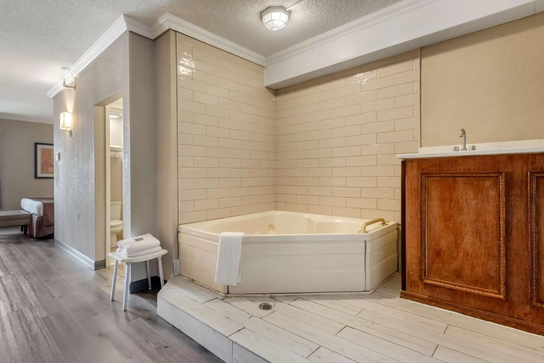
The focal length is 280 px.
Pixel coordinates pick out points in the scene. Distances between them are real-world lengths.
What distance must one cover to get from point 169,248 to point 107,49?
87.4 inches

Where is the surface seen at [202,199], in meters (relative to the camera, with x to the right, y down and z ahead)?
(-0.72, 0.19, 2.91)

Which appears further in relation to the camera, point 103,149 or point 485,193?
point 103,149

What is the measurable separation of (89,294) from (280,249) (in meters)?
1.92

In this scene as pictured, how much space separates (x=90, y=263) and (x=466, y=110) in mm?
4304

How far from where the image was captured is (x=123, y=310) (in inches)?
90.4

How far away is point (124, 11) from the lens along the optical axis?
247cm

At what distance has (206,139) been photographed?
2945 millimetres

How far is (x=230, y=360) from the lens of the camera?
163cm

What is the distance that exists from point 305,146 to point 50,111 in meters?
5.92

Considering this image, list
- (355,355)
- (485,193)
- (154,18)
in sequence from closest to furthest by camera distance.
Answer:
1. (355,355)
2. (485,193)
3. (154,18)

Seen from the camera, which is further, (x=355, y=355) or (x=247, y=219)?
(x=247, y=219)

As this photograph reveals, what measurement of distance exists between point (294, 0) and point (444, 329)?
2.61 meters

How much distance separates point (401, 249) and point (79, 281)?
3173mm

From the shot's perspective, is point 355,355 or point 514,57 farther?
point 514,57

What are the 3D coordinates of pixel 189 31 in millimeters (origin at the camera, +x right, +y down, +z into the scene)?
(-801, -1455, 2734)

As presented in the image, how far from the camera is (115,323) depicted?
210 centimetres

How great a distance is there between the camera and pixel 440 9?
226 centimetres

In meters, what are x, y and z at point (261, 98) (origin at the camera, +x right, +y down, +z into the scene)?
(-0.14, -1.06, 3.60)

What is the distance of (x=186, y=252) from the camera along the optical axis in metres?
2.60

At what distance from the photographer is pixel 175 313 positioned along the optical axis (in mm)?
2037

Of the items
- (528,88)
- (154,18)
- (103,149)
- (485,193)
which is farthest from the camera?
(103,149)

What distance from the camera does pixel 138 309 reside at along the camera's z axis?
232 cm
